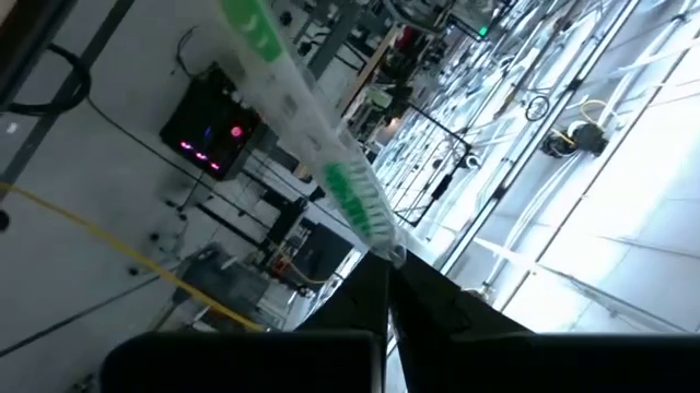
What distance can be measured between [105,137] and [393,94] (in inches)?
77.87

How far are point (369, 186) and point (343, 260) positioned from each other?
2.895 meters

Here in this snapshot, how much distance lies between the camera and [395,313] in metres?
0.090

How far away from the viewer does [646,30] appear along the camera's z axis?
3519 millimetres

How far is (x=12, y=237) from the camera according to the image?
5.292 ft

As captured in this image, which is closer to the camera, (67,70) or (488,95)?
(67,70)

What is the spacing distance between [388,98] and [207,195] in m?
1.820

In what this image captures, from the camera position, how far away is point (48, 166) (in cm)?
154.7

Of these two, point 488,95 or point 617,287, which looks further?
point 488,95

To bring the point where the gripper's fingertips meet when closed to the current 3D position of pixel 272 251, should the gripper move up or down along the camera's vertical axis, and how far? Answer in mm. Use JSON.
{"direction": "down", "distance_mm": 427}

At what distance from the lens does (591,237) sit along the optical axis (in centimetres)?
291.2

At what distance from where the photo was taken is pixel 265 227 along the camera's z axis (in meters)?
3.197

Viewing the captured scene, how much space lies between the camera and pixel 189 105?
217.1 cm

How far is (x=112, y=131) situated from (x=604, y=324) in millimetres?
3300

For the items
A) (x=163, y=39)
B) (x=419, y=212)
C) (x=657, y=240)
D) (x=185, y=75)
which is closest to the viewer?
(x=163, y=39)

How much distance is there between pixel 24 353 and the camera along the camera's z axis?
228.4 centimetres

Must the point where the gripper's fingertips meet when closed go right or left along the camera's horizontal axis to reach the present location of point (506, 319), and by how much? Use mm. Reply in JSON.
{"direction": "right", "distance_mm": 17}

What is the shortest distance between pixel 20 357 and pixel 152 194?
1.287m

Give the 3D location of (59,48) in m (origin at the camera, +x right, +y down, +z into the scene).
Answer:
(-0.955, -0.490, 1.144)

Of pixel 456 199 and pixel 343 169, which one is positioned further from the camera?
pixel 456 199

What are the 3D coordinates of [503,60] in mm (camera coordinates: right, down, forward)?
(1904, -1731, 4408)

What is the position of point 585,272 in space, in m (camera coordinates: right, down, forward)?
(1.856, 0.588, 2.782)

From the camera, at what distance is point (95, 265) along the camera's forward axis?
244.4cm

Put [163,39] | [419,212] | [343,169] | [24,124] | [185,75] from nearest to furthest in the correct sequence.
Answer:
[343,169] < [24,124] < [163,39] < [185,75] < [419,212]

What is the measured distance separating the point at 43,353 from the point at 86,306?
1.216 feet

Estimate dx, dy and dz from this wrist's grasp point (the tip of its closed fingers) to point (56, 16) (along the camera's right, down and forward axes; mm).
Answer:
(-243, -162, 167)

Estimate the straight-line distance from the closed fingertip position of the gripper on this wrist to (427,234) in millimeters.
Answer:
4411
